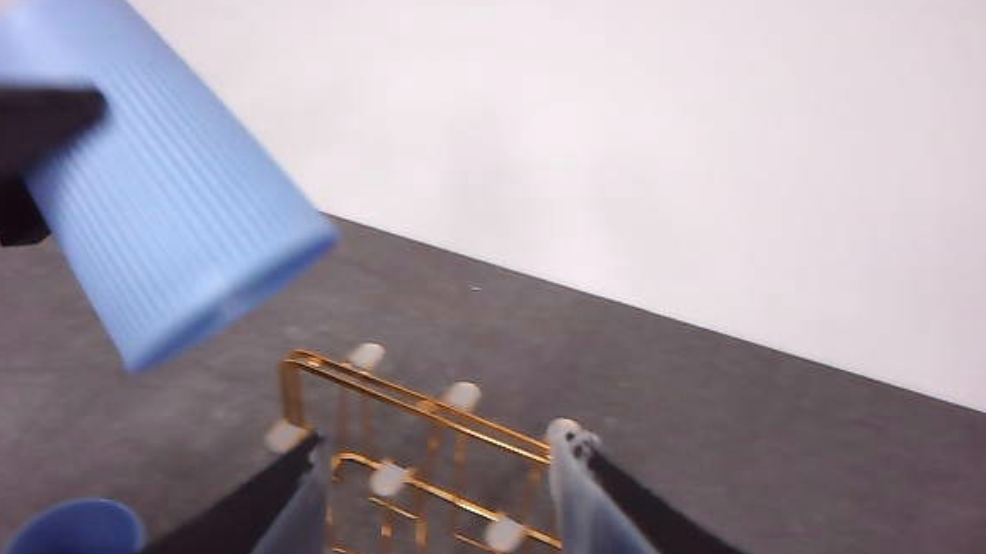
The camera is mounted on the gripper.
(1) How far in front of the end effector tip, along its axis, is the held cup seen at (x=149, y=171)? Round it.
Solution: 11 centimeters
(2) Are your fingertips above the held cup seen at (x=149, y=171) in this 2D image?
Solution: no
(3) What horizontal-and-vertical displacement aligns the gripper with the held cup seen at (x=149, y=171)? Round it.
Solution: 9 centimeters left and 3 centimeters up
